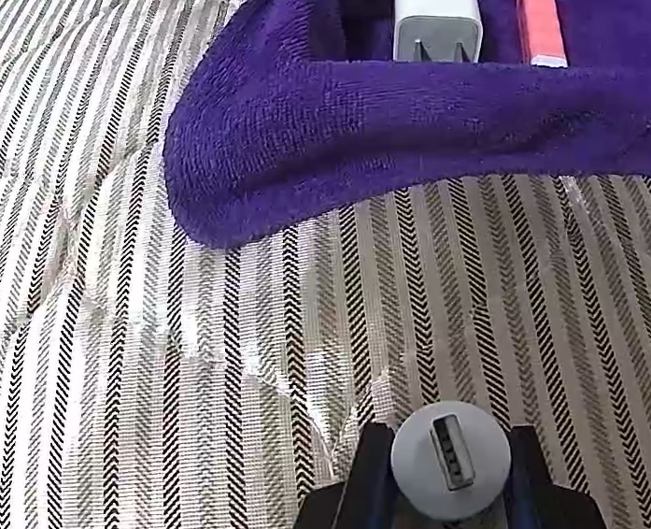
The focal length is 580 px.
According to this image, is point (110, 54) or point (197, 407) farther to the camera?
point (110, 54)

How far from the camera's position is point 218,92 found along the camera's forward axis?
0.469 ft

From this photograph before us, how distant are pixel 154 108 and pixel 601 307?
0.515 feet

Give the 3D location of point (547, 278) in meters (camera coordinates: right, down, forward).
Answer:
(0.059, 0.003, 0.144)

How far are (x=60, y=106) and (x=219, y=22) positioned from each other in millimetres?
70

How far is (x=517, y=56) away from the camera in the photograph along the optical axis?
18.5 centimetres

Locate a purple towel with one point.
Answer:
[644, 117]

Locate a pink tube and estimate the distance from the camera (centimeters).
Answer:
(540, 12), 17.6 centimeters

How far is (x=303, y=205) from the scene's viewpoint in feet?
0.516

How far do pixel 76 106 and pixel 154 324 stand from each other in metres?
0.102

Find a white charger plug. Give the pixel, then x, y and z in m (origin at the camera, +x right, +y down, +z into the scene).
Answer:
(434, 15), at (0.030, -0.075, 0.160)

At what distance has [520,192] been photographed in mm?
159

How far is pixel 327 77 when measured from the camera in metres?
0.133

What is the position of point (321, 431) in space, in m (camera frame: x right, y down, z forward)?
(-0.002, 0.038, 0.129)

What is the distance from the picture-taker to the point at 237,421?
5.17 inches

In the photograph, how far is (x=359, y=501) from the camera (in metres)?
0.092

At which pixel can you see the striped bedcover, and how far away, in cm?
(82, 395), 13.7 cm

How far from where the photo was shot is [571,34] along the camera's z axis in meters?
0.192

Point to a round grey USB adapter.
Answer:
[450,460]

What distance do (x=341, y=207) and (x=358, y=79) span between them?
39 millimetres

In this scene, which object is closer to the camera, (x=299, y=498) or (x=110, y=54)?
(x=299, y=498)

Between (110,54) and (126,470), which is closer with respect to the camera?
(126,470)
